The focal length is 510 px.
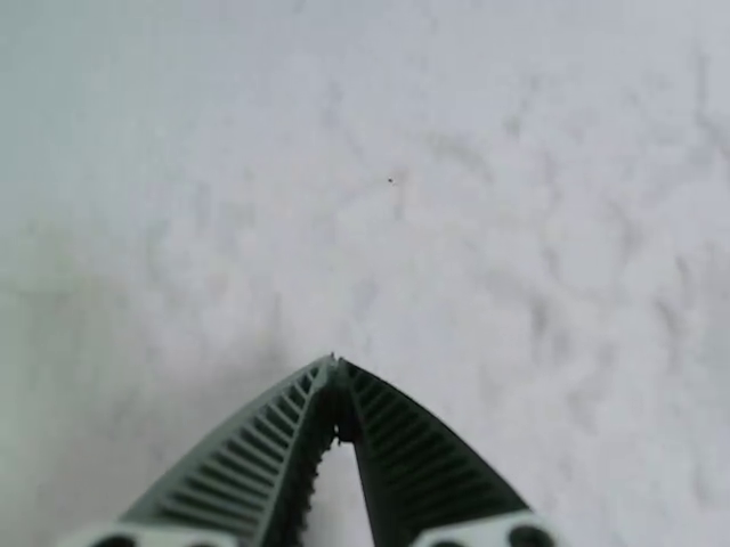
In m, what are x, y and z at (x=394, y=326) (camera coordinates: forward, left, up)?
(0.157, -0.009, -0.016)

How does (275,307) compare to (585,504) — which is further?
(275,307)

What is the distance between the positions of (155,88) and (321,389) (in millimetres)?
149

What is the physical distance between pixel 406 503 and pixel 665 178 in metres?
0.138

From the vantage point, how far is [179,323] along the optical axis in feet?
0.538

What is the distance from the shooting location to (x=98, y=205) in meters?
0.184

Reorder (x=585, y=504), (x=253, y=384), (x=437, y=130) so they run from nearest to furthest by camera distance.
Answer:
(x=585, y=504) < (x=253, y=384) < (x=437, y=130)

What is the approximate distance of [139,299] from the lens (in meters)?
0.169

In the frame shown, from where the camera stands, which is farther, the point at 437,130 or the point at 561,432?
the point at 437,130

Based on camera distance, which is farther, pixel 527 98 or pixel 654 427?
pixel 527 98

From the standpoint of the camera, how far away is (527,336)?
0.498 ft

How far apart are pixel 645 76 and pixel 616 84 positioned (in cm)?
1.1

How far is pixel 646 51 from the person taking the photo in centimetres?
18.6

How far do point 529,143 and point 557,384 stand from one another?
82mm

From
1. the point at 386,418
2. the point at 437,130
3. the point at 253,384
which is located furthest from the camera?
the point at 437,130

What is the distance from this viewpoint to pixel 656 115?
0.176m

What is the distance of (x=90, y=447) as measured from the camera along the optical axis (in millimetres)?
152

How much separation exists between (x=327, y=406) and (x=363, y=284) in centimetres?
5.1

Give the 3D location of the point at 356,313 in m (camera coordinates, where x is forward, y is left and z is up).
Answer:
(0.159, 0.003, -0.013)

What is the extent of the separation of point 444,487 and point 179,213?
133mm

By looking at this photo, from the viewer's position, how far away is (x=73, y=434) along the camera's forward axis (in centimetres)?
15.4

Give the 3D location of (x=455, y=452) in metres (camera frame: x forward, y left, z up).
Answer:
(0.097, -0.017, -0.034)

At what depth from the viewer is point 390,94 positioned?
0.190 m
